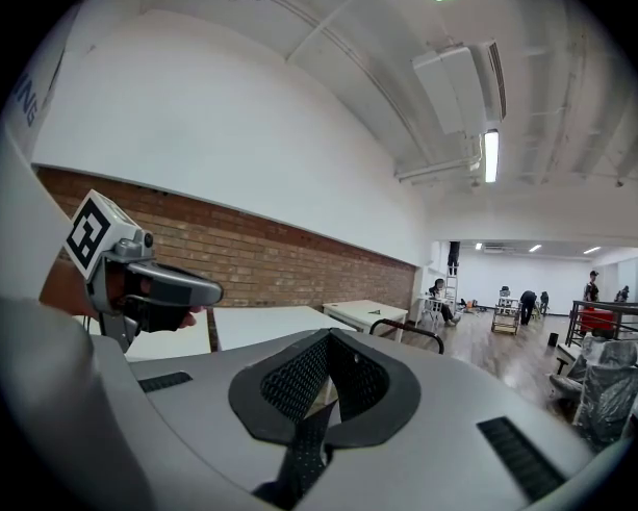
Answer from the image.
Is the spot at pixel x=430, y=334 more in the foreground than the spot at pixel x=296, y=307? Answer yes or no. yes
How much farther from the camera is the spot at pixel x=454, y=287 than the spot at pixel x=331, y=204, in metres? around 2.34 m
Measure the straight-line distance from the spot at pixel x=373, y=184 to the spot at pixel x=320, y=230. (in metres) around 1.08 m
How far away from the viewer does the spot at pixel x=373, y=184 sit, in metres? around 1.81 m
